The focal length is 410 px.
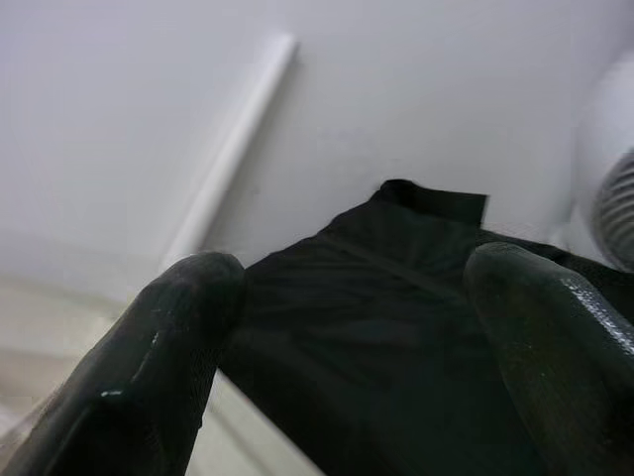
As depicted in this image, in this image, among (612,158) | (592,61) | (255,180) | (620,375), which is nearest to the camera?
(620,375)

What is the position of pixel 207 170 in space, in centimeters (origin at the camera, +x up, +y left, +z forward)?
(8.3, 14.1, 49.7)

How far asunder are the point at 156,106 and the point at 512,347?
461 mm

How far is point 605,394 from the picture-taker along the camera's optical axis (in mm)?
59

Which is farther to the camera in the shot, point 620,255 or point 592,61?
point 592,61

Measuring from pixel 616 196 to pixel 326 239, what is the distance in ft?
1.194

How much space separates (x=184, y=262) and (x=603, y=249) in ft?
1.663

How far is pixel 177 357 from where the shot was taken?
0.064 metres

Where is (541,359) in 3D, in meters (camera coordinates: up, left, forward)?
(-0.022, -0.040, 0.073)

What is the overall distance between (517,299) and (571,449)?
27 millimetres

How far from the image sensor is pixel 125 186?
448mm

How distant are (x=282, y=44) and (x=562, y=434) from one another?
0.524 meters

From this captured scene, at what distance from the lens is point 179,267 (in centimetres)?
8.0

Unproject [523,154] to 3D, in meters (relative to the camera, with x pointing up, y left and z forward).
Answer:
(0.173, -0.421, 0.837)

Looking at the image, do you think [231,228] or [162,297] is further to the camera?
[231,228]

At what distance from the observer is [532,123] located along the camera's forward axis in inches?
32.97

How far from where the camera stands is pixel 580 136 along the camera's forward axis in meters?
0.450

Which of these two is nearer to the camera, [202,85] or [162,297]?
[162,297]

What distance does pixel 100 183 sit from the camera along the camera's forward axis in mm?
432

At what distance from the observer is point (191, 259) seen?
85 millimetres

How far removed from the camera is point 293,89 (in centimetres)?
52.8

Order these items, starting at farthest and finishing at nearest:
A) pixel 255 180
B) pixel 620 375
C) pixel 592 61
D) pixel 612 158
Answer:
pixel 592 61 > pixel 255 180 > pixel 612 158 > pixel 620 375
